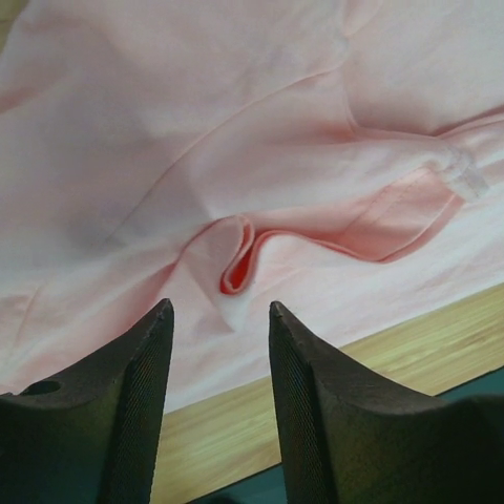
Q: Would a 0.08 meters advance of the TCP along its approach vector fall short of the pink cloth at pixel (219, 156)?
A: no
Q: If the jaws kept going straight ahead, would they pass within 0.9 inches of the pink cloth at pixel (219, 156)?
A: no
